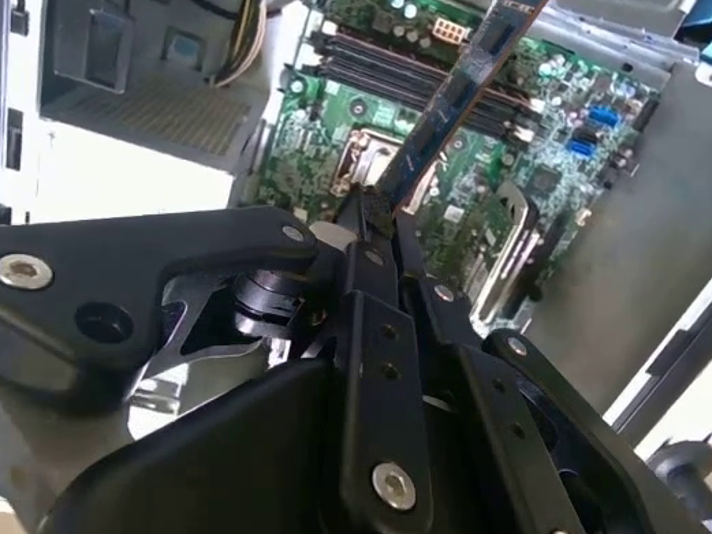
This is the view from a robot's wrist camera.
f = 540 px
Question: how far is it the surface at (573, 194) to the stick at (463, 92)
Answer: Straight line: 28.7 centimetres.

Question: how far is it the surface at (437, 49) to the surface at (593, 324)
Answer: Straight line: 21.6 centimetres.

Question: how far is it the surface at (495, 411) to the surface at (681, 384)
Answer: Straight line: 26.1 centimetres.

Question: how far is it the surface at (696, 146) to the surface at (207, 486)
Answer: Straight line: 36.1 centimetres.

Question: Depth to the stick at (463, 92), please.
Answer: Depth: 14.7 centimetres.

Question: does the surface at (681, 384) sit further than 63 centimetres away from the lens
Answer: Nope.

